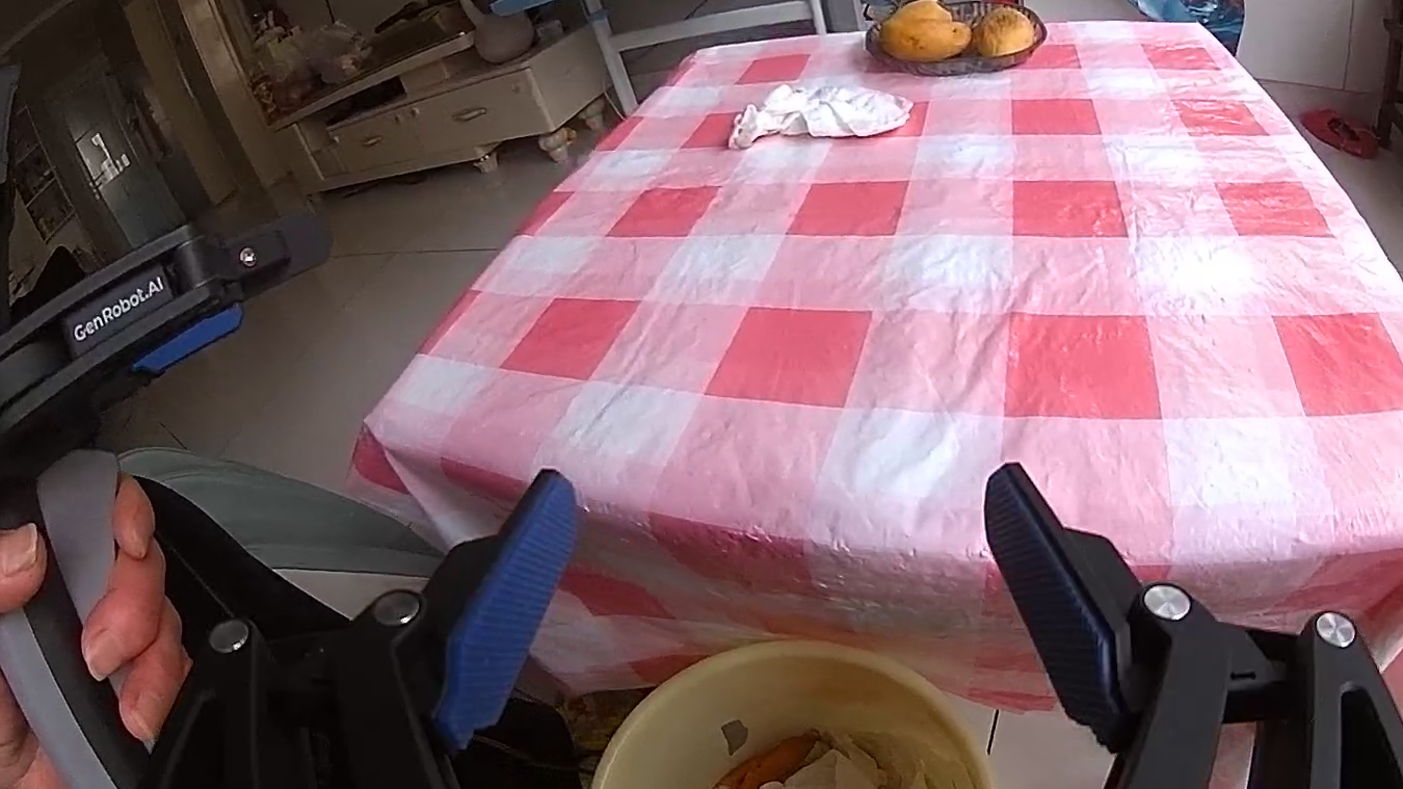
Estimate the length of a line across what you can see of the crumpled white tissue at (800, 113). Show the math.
Physical size ≈ 11.7 cm
Edge pixels: (734, 120), (912, 102)
Size in pixels = sqrt((912 - 734)^2 + (120 - 102)^2) = 179 px
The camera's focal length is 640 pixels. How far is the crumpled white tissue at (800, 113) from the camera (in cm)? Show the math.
Depth = focal length * physical size / size in pixels = 640 * 11.7 / 179 = 41.8 cm
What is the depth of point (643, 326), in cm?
28.5
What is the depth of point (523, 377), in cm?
27.3
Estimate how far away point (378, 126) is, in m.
1.746
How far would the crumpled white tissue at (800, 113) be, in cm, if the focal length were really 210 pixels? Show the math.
Depth = focal length * physical size / size in pixels = 210 * 11.7 / 179 = 13.7 cm
